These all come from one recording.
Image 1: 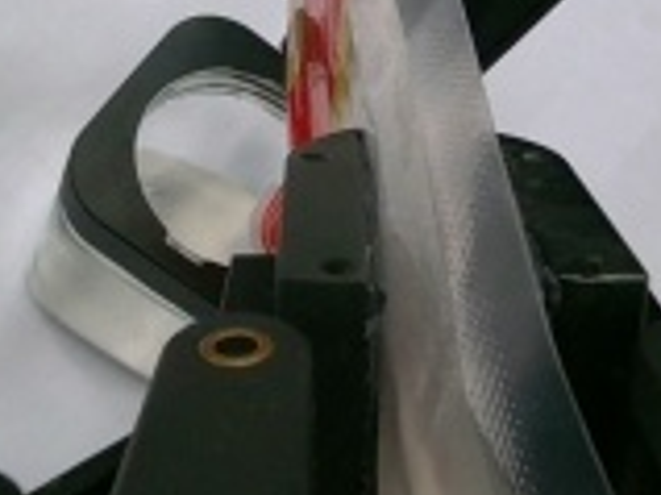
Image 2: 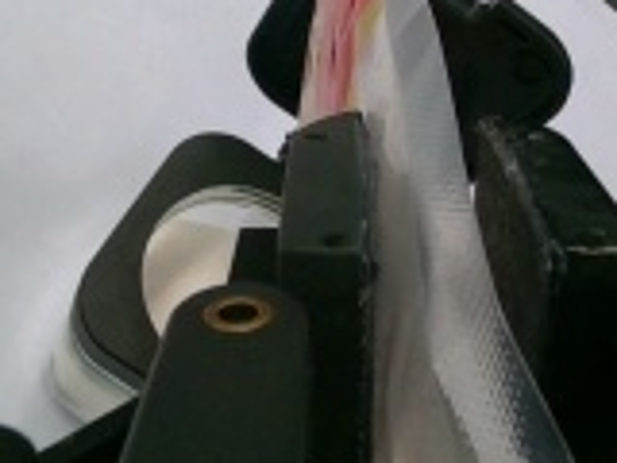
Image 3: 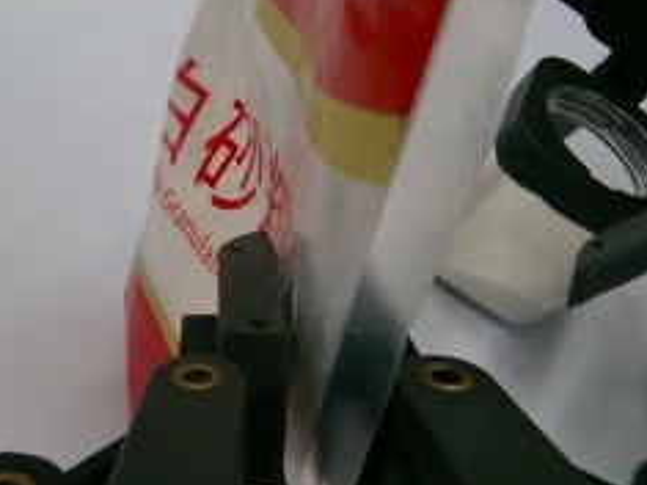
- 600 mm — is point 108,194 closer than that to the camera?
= yes
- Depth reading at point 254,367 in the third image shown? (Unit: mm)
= 82
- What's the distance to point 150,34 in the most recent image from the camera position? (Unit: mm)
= 293
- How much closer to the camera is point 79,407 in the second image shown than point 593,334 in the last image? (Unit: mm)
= 47
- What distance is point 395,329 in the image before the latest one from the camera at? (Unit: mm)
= 86
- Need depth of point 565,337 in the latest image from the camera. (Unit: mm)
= 306
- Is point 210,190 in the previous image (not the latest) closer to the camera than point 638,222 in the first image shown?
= yes
